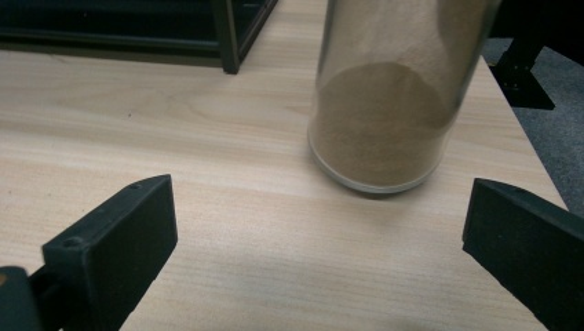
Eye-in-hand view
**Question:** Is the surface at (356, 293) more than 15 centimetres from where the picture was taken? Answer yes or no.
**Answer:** No.

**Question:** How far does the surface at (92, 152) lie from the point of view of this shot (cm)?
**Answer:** Approximately 12.5 centimetres.

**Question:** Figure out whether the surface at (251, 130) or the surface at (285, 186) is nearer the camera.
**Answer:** The surface at (285, 186).

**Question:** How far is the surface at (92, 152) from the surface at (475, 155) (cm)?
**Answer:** Approximately 15.8 centimetres.

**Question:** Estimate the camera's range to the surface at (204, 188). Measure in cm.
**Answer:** Approximately 11.2 centimetres.

